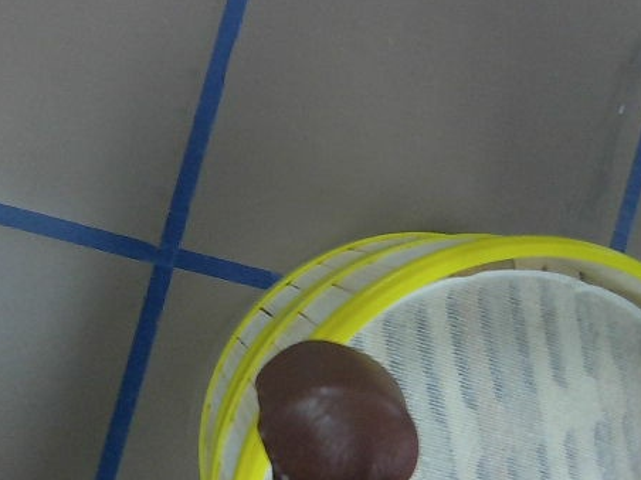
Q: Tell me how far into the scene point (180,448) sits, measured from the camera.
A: 13.1 in from the camera.
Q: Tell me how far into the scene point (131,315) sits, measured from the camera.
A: 12.8 in from the camera.
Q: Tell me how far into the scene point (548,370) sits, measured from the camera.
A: 11.1 in from the camera.
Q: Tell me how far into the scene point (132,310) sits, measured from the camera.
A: 12.8 in from the camera.
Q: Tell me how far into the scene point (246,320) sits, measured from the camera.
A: 13.0 in from the camera.
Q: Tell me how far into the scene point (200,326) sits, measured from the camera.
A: 13.1 in from the camera.
